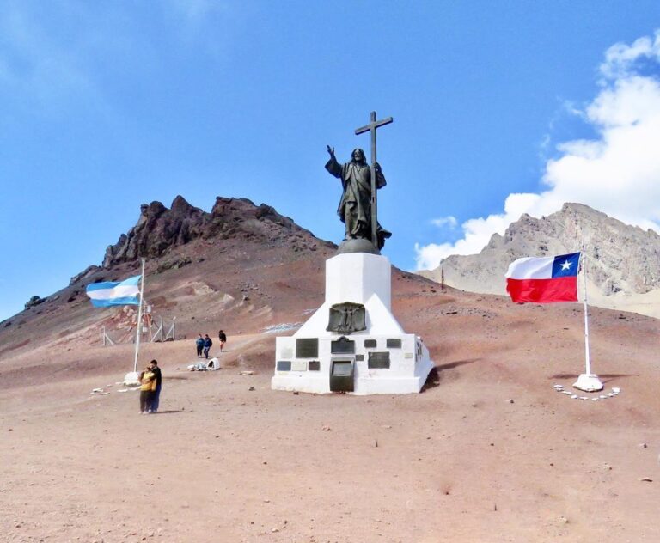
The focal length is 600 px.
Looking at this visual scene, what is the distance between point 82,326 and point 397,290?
26005 millimetres

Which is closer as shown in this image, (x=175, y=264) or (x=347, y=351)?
(x=347, y=351)

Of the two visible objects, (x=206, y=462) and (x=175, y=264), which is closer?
(x=206, y=462)

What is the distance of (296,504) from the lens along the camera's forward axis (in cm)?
630

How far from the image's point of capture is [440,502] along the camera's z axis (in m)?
6.78

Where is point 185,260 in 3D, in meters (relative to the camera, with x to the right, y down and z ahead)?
(-15.13, -1.12, 62.94)

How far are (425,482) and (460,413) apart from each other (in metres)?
4.40

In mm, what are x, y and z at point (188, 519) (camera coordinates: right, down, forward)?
(-1305, 2288, 5559)

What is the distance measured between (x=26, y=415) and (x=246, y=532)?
9.91 m

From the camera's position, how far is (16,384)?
24062mm

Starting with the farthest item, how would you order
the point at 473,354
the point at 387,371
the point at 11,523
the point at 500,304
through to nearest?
the point at 500,304, the point at 473,354, the point at 387,371, the point at 11,523

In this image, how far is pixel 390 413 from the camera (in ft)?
39.2

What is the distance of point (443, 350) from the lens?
22625 millimetres

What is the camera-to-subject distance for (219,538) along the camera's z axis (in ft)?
16.9

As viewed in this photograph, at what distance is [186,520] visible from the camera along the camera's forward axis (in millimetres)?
5527

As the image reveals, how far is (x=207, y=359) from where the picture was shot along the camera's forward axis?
77.2ft

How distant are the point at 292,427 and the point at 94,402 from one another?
6.32 metres

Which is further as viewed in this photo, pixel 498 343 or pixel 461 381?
pixel 498 343

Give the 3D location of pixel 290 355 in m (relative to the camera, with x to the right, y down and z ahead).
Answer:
(-1.00, 2.15, 15.44)

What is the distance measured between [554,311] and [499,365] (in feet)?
52.7

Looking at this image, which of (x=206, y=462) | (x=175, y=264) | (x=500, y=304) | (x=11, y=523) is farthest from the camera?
(x=175, y=264)

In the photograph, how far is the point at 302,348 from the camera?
15.3 metres

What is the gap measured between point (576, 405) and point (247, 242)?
54267 mm
